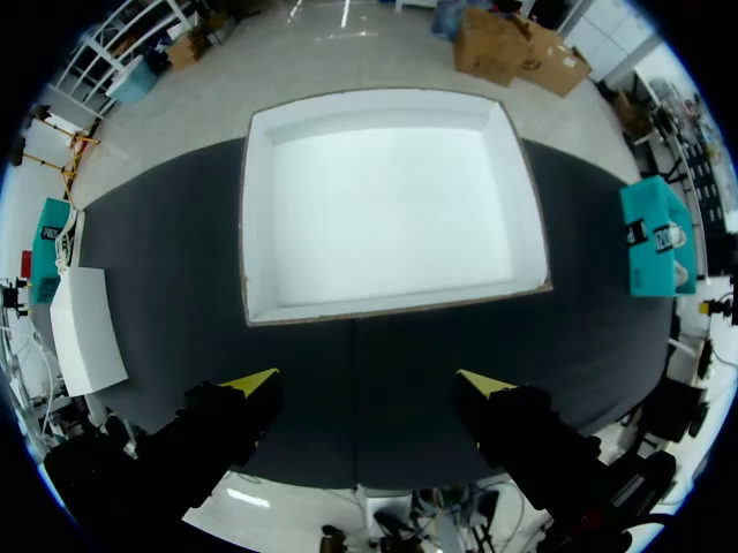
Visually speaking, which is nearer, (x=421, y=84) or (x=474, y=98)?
(x=474, y=98)

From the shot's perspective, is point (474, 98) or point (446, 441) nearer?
point (474, 98)

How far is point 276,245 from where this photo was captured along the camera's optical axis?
34.9 cm

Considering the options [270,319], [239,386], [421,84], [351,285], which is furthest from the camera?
[421,84]

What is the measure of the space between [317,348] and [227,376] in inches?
7.15

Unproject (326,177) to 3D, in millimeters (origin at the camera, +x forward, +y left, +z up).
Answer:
(351, 69, 165)

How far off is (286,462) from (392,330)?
334 millimetres

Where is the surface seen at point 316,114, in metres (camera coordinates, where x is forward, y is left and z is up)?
(0.295, 0.082, 0.253)

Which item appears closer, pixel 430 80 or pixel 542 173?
pixel 542 173

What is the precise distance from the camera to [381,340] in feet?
1.153

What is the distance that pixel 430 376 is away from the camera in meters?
0.351

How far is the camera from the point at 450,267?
1.148 feet

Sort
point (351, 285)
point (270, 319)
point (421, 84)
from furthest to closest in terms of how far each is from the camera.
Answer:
point (421, 84) → point (351, 285) → point (270, 319)

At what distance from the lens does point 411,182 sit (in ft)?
1.152

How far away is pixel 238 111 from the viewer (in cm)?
94.4

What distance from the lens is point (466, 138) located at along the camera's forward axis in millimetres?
352

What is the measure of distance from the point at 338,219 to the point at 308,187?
7.4 centimetres

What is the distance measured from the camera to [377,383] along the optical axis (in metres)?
0.351

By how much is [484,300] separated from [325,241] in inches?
9.11

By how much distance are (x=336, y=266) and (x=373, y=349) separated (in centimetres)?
13.3

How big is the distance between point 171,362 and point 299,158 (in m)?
0.465

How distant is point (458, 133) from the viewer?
1.154 feet

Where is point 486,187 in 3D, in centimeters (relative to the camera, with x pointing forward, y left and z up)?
(35.2, -19.1, 16.1)
